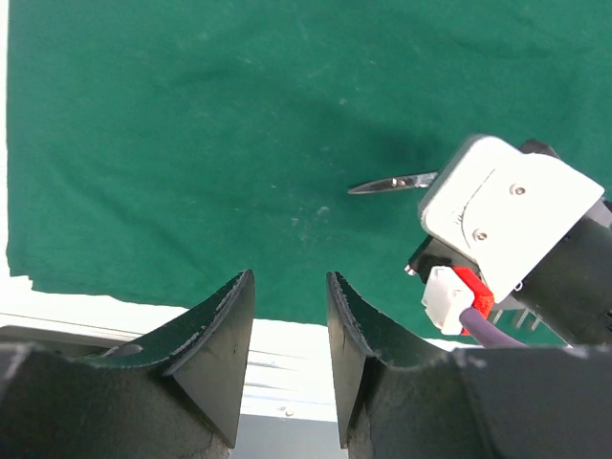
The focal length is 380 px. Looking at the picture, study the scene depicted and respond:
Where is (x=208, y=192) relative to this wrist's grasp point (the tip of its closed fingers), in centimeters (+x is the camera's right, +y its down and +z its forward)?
(-6.8, -4.9, 14.1)

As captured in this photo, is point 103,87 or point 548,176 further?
point 103,87

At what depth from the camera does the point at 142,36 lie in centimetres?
23.7

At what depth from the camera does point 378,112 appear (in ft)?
0.948

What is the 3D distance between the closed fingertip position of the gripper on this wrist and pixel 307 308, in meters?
0.217

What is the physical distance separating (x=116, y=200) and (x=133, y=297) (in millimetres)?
88

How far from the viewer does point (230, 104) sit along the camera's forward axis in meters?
0.266

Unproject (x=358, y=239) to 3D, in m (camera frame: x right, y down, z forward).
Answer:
(0.048, 0.005, 0.336)

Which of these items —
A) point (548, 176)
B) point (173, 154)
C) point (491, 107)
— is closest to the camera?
point (548, 176)

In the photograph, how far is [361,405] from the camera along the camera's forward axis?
2.39 inches

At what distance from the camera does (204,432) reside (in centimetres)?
7.5

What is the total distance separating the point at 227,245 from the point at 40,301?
160 millimetres

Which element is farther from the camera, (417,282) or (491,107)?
(417,282)

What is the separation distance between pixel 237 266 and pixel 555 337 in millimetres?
394

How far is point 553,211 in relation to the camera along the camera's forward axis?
12.6 centimetres

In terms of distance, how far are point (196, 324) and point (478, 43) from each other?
29.6 cm

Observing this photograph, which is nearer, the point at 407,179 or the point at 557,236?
the point at 557,236

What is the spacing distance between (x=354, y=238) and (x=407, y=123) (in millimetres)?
106

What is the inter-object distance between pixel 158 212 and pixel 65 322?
13.5cm

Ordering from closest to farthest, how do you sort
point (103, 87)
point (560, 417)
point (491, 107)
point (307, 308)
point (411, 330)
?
point (560, 417)
point (103, 87)
point (491, 107)
point (307, 308)
point (411, 330)

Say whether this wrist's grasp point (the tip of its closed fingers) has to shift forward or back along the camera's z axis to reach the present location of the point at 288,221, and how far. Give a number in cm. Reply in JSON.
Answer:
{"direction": "forward", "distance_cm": 16.5}

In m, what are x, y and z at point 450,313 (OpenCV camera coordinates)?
(0.053, 0.029, 0.136)

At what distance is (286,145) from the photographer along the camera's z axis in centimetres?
28.7

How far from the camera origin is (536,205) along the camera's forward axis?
0.127 m

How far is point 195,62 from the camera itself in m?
0.249

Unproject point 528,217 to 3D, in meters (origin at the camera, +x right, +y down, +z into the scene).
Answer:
(0.077, -0.006, 0.129)

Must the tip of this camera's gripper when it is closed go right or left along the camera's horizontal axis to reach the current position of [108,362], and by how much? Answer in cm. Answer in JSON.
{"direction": "left", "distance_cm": 2.7}
